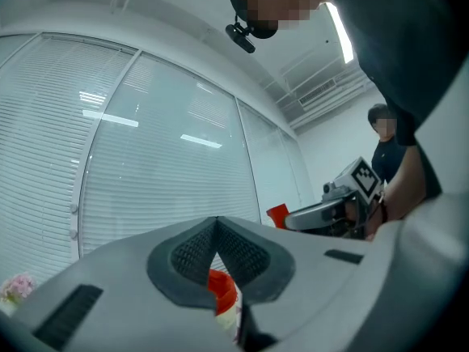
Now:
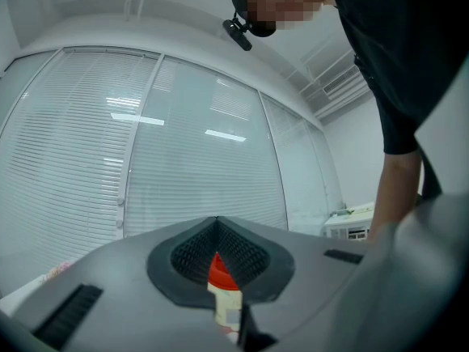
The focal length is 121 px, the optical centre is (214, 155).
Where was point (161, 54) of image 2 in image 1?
[138, 50]
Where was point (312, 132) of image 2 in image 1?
[286, 141]
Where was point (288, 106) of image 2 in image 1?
[264, 115]
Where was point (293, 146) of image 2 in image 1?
[268, 154]
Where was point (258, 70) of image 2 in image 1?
[237, 78]
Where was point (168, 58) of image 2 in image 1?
[146, 55]
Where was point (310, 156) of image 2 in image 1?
[284, 164]
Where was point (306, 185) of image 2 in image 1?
[281, 192]
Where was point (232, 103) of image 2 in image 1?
[208, 107]
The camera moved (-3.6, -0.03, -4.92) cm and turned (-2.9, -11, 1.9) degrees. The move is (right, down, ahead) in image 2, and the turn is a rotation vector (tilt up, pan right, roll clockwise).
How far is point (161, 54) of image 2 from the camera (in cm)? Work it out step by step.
Match in image 1: (138, 50)
Lens distortion: too large to triangulate
Estimated depth ≈ 81.2 cm
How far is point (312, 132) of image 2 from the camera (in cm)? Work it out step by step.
Match in image 1: (286, 141)
Lens distortion: too large to triangulate
Estimated depth ≈ 181.3 cm
